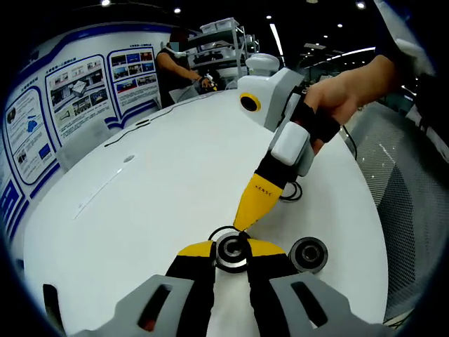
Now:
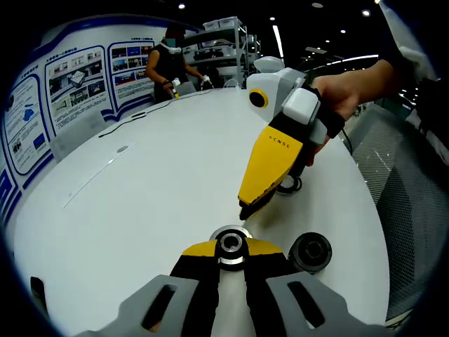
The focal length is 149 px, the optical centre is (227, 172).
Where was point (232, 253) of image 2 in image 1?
[235, 257]
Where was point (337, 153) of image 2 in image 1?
[338, 153]
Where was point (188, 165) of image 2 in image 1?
[192, 173]
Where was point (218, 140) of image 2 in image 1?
[221, 146]
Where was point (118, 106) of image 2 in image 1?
[121, 113]
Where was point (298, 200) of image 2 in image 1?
[298, 204]
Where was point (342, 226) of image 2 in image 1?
[341, 228]
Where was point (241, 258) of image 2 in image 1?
[244, 260]
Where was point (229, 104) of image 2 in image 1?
[231, 107]
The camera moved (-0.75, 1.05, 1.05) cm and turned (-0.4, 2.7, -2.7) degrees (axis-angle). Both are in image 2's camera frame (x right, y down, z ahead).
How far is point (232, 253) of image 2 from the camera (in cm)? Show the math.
Same point in image 1: (235, 257)
Lens distortion: too large to triangulate
Depth: about 10.8 cm
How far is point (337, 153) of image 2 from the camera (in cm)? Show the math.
Same point in image 1: (338, 153)
Lens distortion: too large to triangulate
Depth: about 26.4 cm
